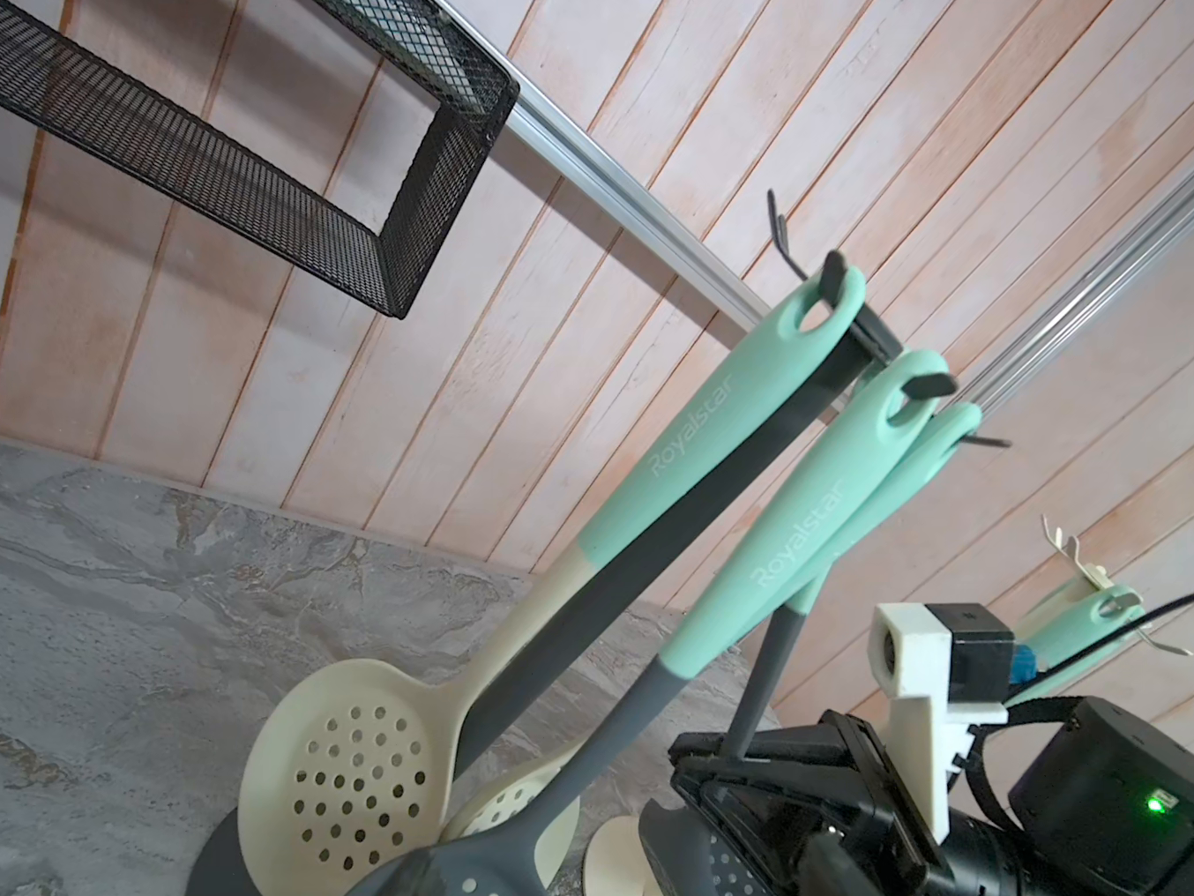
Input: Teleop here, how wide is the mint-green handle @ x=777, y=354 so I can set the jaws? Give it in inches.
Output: 0.7 in
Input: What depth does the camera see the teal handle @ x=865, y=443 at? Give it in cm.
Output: 15.4 cm
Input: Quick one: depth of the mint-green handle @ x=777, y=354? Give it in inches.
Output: 6.3 in
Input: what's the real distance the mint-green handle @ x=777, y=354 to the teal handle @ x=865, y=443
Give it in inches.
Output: 1.3 in
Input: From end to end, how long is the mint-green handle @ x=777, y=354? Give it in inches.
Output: 4.4 in
